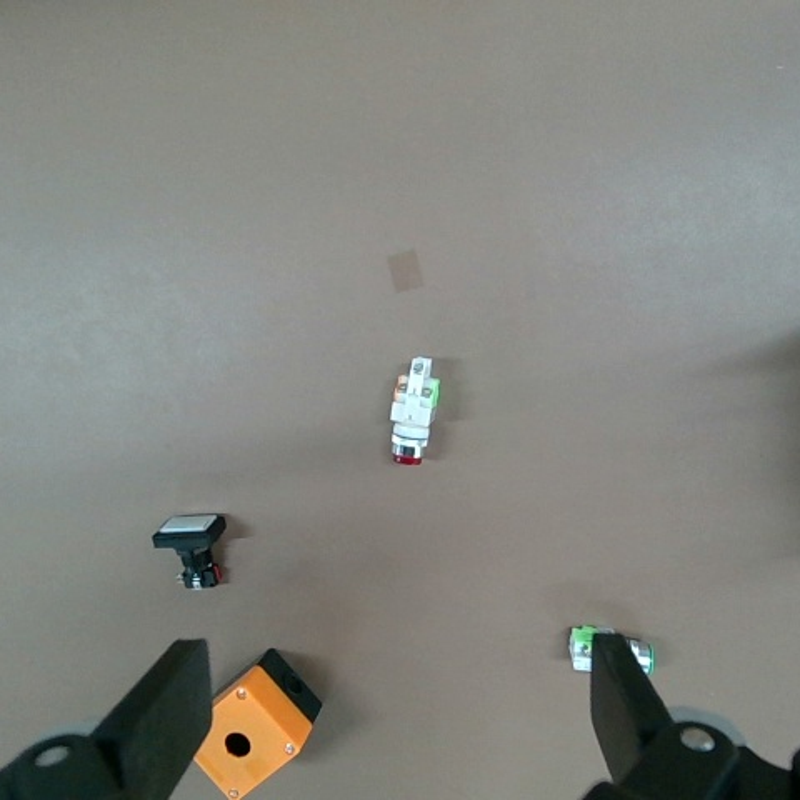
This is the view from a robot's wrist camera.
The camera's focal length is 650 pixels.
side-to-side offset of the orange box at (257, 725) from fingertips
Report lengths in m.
0.139 m left

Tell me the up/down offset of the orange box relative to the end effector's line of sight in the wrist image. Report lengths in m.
0.220 m down

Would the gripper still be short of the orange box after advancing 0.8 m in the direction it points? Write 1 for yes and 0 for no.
0

